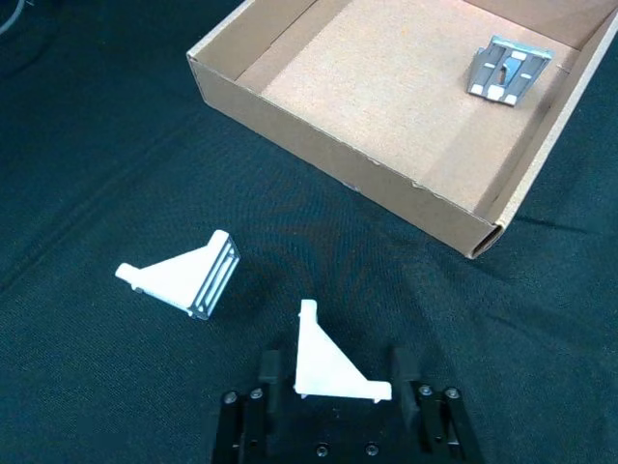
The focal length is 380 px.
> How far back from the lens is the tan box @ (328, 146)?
20.7 centimetres from the camera.
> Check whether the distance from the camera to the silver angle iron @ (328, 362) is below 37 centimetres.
Yes
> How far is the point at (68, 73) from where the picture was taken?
Roughly 26.8 centimetres.
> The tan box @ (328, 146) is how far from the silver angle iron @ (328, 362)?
Estimated: 11.1 centimetres.
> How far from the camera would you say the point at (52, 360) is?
Close to 19.4 centimetres.
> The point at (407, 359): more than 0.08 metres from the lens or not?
Yes
